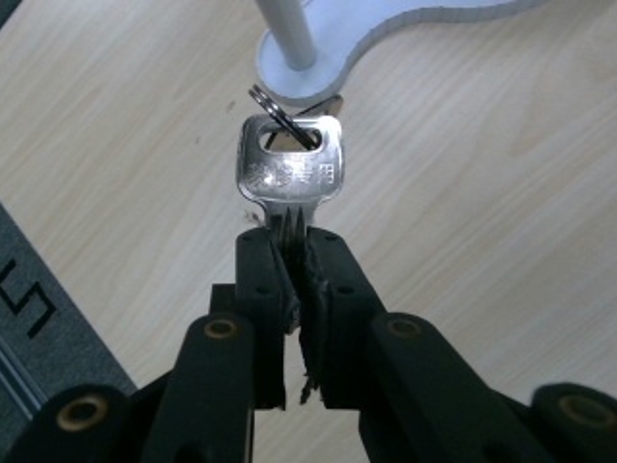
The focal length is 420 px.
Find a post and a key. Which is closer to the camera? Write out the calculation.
Post: at (288, 43), depth ≈ 23.3 cm
Key: at (288, 174), depth ≈ 11.4 cm
Compare the depths: 11.4 < 23.3
Closer: key
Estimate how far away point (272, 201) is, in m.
0.115
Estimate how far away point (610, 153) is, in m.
0.228
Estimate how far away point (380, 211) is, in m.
0.261
